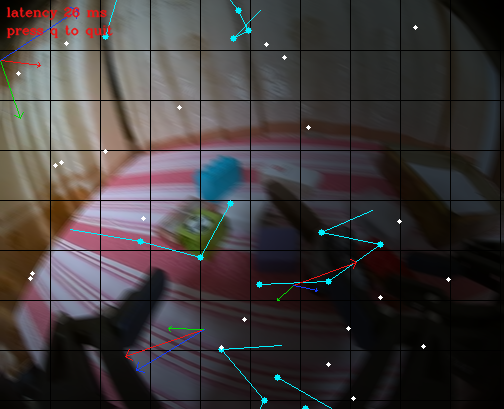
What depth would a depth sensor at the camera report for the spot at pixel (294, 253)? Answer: 16.0 cm
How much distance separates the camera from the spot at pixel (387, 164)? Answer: 24.4 cm
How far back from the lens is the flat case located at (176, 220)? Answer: 21.9 cm
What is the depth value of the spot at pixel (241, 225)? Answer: 20.8 cm
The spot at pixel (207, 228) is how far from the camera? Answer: 18.2 cm
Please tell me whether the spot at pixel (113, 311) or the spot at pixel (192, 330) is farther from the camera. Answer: The spot at pixel (192, 330)
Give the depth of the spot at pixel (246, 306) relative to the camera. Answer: 14.8 cm
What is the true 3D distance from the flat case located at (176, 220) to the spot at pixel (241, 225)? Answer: 7.8 cm
